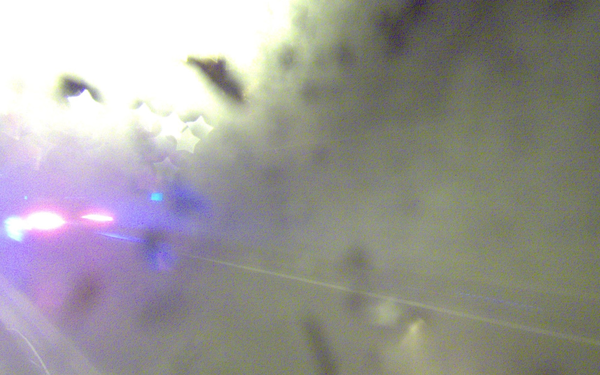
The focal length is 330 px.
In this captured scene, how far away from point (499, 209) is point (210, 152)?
27.0ft

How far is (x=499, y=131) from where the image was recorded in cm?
530

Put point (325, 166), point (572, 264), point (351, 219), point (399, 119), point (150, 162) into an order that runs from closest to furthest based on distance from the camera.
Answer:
point (572, 264) < point (399, 119) < point (351, 219) < point (325, 166) < point (150, 162)

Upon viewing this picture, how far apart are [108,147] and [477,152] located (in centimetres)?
1593

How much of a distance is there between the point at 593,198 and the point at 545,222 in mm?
639

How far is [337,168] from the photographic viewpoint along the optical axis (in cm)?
741

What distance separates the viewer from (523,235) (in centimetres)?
504

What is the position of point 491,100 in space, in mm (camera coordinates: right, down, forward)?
(3076, -1347, 5341)

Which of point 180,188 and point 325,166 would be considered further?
point 180,188

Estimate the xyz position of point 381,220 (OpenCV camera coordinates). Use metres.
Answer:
(1.63, 0.64, 6.61)

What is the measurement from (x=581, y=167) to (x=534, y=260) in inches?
55.9

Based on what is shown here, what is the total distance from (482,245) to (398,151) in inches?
86.3

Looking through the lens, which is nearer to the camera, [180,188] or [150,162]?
[180,188]

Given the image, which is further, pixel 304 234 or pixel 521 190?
pixel 304 234

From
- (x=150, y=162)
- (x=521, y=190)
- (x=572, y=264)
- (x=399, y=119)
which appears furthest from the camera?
(x=150, y=162)

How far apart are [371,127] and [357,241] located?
7.47ft

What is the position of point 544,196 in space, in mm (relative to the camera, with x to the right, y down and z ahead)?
(3596, 124, 4884)

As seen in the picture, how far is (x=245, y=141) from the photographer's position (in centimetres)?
948

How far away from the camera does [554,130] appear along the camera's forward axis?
4.88 meters

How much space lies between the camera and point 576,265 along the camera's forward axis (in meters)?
4.57

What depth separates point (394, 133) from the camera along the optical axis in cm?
650

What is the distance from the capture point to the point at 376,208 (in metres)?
6.72

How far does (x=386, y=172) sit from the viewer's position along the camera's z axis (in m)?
6.61
